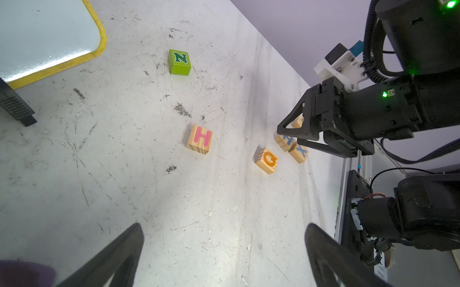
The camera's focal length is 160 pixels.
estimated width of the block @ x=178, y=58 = 3.4 centimetres
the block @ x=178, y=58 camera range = 24.7 centimetres
